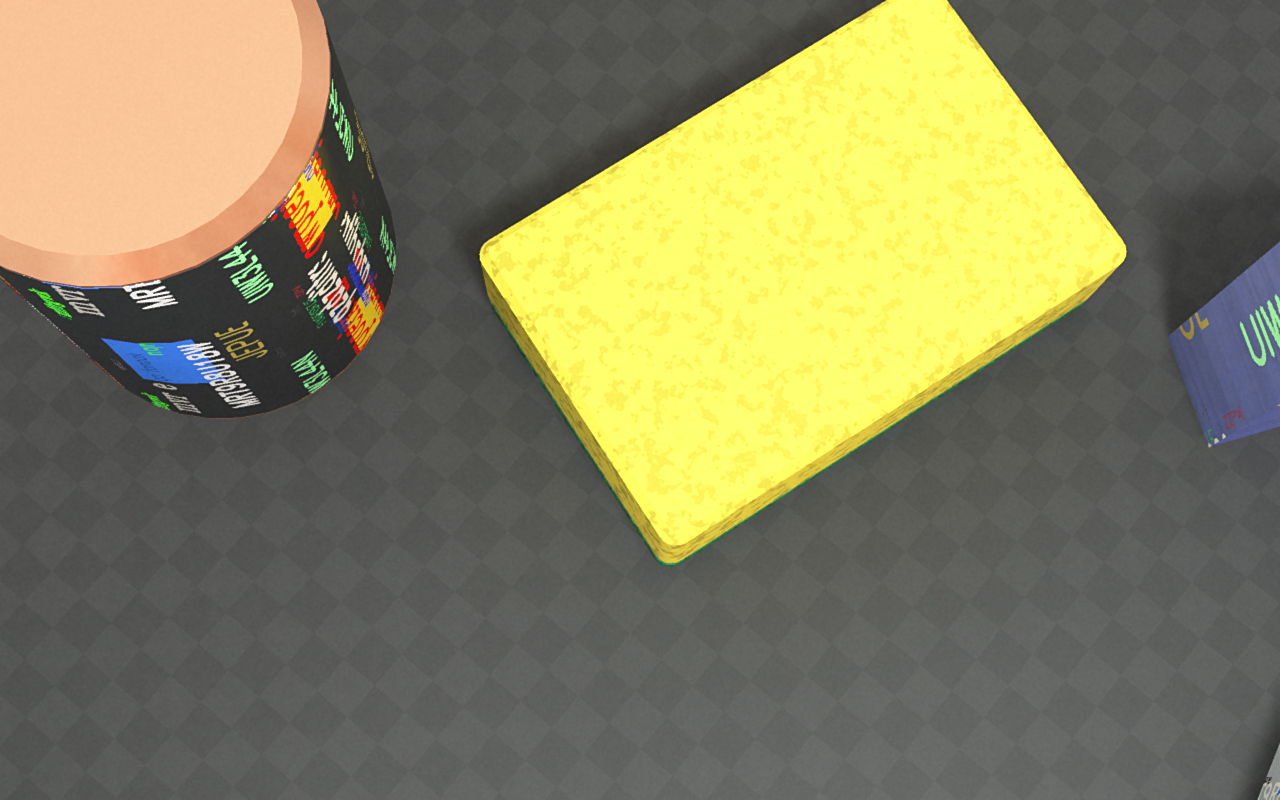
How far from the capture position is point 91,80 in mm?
302

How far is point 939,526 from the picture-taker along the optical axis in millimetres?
400

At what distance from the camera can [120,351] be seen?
343 mm

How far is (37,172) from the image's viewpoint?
11.76 inches

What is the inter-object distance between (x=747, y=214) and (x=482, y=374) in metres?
0.072

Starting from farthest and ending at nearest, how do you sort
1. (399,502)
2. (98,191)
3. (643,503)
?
(399,502) > (643,503) > (98,191)

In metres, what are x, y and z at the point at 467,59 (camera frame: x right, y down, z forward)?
(-0.040, -0.079, 0.422)

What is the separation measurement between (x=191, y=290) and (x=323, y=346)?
6.9cm

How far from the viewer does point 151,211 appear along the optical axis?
29.8 centimetres

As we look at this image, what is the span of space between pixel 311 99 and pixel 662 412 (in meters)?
0.101

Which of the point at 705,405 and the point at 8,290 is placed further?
the point at 8,290

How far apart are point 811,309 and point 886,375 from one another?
0.020 metres

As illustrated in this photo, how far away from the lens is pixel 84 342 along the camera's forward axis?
1.137 feet

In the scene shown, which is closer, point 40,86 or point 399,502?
point 40,86

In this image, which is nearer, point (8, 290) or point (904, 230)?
point (904, 230)

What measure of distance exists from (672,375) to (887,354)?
1.73 inches

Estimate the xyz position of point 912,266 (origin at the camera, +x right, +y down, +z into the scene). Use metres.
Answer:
(0.056, -0.027, 0.375)

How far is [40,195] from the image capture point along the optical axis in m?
0.298

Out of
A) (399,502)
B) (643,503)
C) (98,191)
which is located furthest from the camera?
(399,502)

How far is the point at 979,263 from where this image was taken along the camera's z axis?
37.6cm

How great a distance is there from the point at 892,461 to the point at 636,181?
8.5 cm

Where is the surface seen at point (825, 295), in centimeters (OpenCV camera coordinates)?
(3.8, -2.1, 37.3)

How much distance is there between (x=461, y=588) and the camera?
15.55 inches
